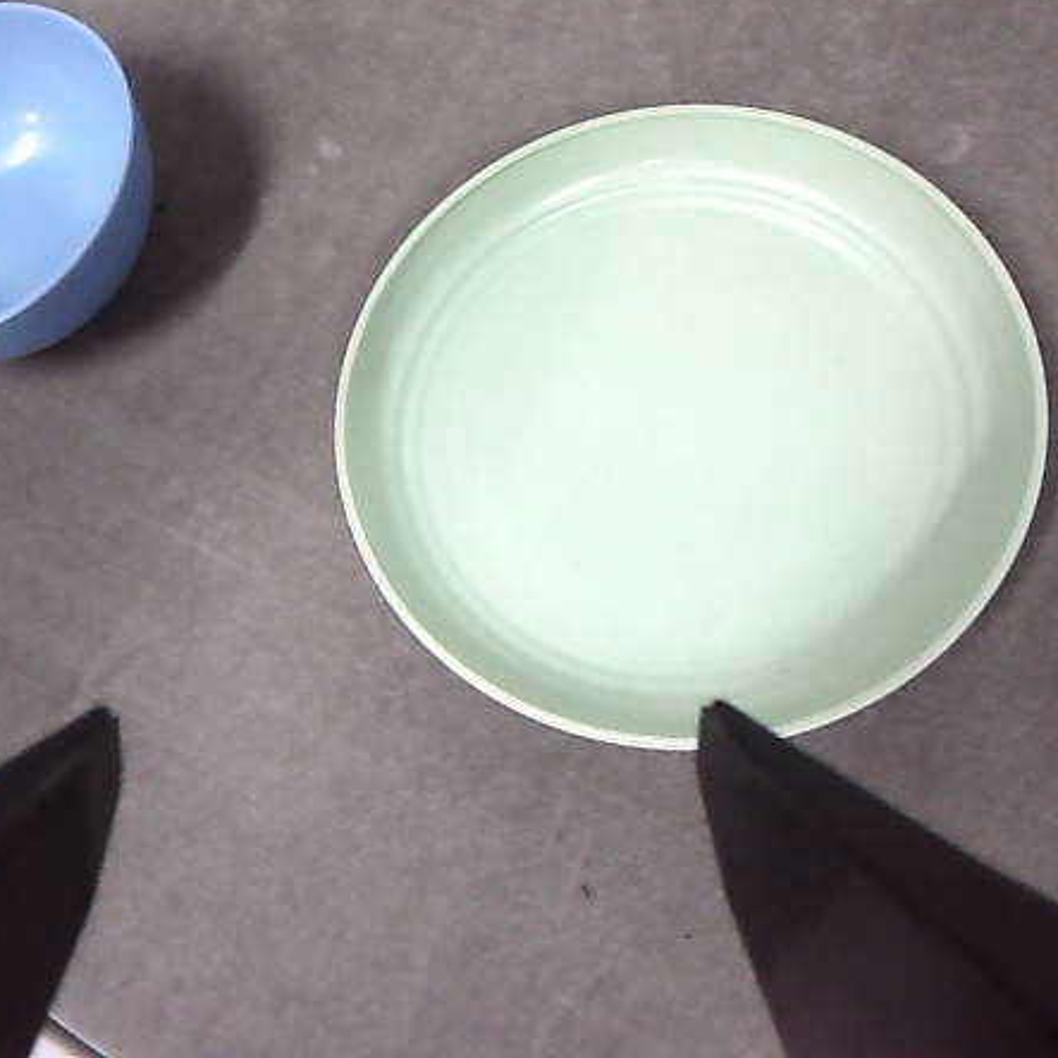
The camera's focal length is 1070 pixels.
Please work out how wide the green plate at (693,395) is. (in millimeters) 200 mm
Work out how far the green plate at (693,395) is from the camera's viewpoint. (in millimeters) 336 mm
